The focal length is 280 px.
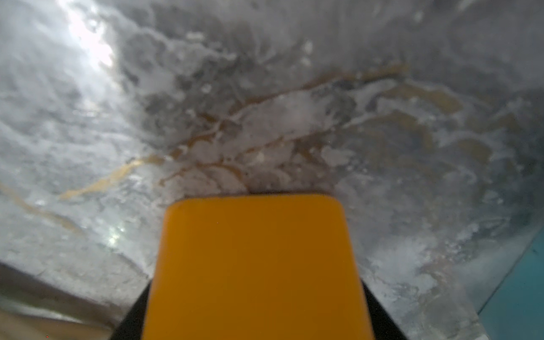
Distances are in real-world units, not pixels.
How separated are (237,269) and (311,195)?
25 millimetres

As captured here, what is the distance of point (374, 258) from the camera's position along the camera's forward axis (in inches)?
4.52

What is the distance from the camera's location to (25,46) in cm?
3.9

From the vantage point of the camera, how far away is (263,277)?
2.50 inches

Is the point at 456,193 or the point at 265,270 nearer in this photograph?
the point at 265,270

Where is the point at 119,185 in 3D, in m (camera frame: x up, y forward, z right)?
(-0.003, 0.065, -0.036)

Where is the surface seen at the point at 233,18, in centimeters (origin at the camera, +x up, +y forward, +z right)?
(2.1, 3.9, -0.6)

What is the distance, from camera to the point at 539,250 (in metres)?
0.119

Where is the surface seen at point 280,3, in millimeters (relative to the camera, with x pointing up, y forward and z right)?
(23, 39, 1)

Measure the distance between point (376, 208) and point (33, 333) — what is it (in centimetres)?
13.2

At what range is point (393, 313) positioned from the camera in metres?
0.176

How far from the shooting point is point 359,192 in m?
0.079

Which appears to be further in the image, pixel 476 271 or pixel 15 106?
pixel 476 271

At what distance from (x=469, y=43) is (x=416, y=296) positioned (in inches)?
5.52

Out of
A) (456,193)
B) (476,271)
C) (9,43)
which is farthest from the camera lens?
(476,271)

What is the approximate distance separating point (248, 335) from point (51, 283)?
0.083 m

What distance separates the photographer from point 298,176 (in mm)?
70

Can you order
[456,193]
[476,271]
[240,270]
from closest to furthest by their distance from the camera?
[240,270]
[456,193]
[476,271]

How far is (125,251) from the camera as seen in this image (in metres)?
0.089

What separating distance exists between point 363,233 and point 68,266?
0.314ft

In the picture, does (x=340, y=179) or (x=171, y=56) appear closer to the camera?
(x=171, y=56)

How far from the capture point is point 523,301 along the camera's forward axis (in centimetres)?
14.3

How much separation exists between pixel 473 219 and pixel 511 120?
4.4 cm
